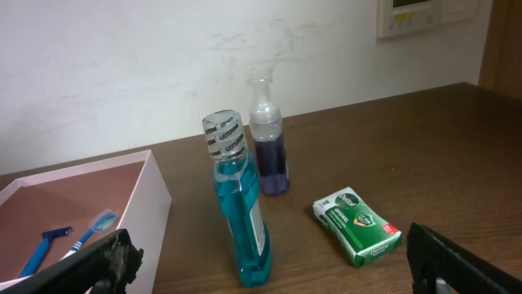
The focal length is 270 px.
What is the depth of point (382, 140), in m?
0.471
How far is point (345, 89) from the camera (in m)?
0.606
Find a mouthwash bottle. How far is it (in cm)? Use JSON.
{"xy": [236, 182], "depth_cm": 21.2}
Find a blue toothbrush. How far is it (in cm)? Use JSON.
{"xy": [103, 220], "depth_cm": 39.0}
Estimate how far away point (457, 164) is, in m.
0.383
